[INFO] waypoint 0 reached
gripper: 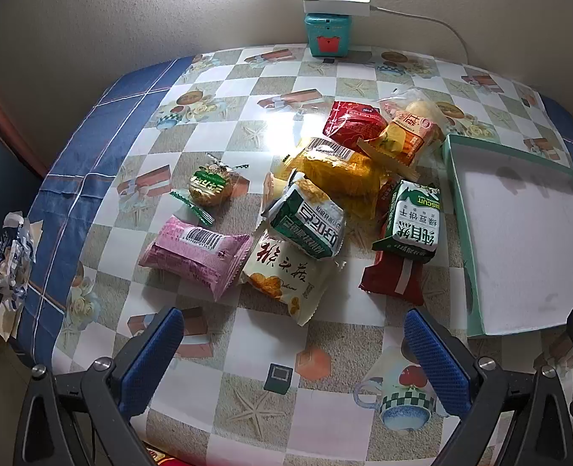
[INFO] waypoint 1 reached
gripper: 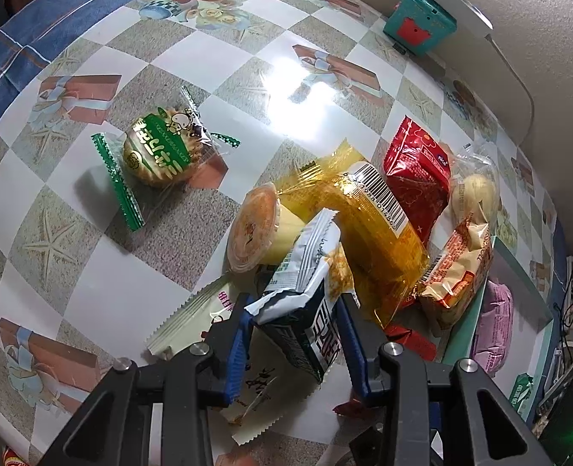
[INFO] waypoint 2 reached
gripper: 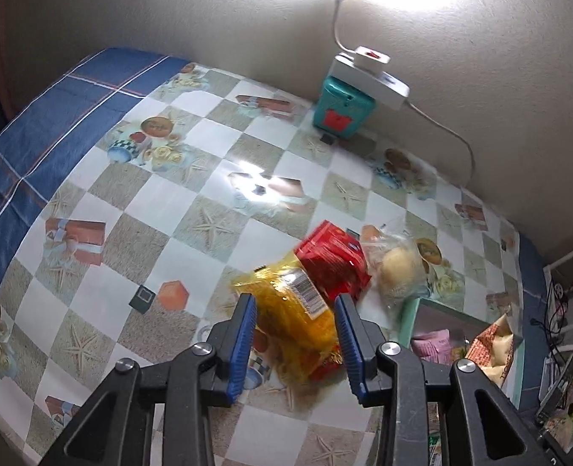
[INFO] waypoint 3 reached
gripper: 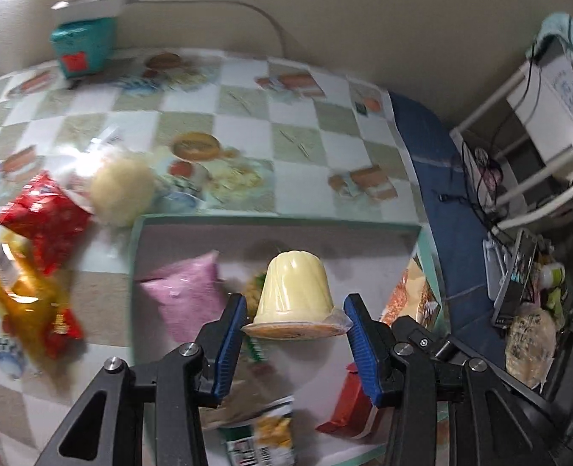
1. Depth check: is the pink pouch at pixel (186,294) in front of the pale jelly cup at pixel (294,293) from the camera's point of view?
No
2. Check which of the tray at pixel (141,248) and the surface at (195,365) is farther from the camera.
The tray at pixel (141,248)
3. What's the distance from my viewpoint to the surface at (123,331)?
171 mm
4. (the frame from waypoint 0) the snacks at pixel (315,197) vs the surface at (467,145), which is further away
The surface at (467,145)
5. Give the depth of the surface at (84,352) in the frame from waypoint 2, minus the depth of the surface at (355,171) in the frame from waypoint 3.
-135 mm
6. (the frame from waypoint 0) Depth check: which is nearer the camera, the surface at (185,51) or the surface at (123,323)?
The surface at (123,323)
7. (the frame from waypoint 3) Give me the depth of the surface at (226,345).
83 mm
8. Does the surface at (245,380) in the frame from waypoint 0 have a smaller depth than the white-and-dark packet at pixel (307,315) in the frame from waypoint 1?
No
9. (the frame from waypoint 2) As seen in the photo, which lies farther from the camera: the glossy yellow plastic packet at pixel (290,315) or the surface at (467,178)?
The surface at (467,178)
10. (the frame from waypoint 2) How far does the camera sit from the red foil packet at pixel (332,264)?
248 mm
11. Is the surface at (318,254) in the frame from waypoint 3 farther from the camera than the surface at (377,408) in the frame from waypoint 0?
Yes
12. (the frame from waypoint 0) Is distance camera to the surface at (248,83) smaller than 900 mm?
Yes
